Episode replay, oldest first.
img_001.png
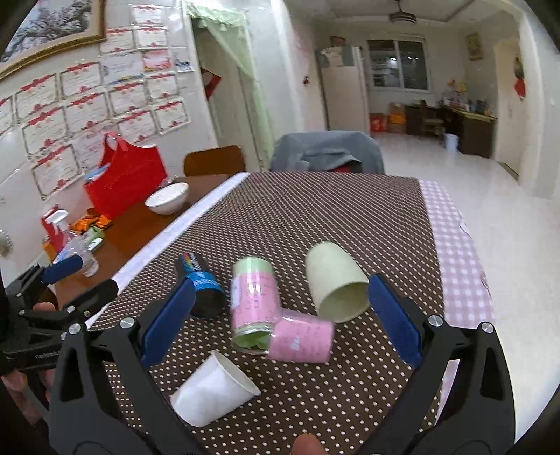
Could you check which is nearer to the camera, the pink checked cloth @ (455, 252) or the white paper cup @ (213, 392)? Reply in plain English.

Should be the white paper cup.

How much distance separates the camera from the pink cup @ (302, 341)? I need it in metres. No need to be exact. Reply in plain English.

About 0.20 metres.

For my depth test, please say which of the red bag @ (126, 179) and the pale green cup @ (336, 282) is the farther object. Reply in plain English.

The red bag sits farther back.

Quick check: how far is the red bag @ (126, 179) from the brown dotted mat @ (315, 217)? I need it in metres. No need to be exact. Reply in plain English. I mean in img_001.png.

About 0.84 metres apart.

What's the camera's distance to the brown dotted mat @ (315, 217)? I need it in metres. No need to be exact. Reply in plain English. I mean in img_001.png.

It's roughly 0.49 metres from the lens.

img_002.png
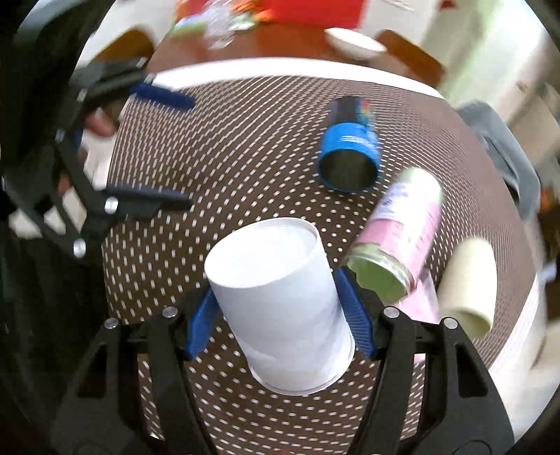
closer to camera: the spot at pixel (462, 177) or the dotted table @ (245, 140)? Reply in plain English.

The dotted table @ (245, 140) is the nearer one.

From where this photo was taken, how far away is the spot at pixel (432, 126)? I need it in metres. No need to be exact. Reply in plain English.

0.34 metres from the camera.

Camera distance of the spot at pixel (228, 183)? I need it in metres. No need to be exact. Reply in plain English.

Looks like 0.21 metres.

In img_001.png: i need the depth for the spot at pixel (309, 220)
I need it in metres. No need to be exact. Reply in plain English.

Roughly 0.48 metres from the viewpoint.

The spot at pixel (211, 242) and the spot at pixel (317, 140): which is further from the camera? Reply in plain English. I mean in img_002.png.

It's the spot at pixel (317, 140).

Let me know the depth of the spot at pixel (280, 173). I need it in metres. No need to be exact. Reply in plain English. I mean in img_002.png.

Looks like 0.22 metres.

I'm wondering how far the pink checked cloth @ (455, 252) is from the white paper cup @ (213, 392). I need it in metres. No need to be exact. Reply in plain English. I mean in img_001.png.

Just about 0.43 metres.

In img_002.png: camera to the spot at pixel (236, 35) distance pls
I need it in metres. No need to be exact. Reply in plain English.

Around 0.43 metres.

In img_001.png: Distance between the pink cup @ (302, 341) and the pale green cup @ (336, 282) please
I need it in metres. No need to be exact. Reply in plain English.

I get 0.08 metres.

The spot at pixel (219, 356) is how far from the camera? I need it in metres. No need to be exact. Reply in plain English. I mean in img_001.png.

I'd say 0.21 metres.

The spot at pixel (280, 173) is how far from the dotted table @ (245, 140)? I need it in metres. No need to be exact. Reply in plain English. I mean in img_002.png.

It comes to 0.06 metres.

